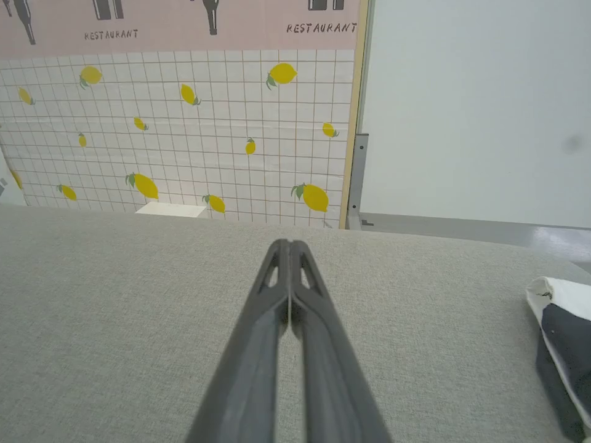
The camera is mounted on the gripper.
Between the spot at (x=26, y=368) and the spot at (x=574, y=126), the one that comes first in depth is the spot at (x=26, y=368).
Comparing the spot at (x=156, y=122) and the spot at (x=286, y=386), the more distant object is the spot at (x=156, y=122).
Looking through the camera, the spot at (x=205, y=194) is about 100.7 centimeters away.
